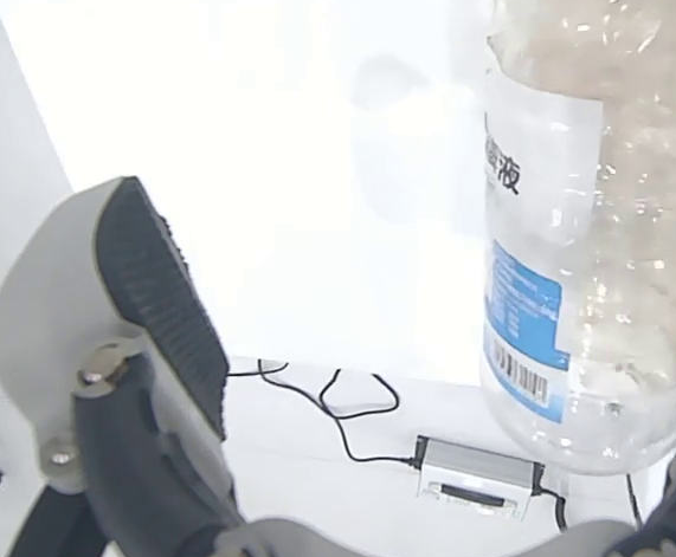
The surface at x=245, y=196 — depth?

~0.219 m

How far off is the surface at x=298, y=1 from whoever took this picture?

~0.164 m

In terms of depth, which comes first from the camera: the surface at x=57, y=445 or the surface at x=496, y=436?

The surface at x=57, y=445

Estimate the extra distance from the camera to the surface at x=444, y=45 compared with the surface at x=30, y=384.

~0.061 m

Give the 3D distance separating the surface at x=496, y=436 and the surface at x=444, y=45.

~1.164 m

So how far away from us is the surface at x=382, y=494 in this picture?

~1.426 m

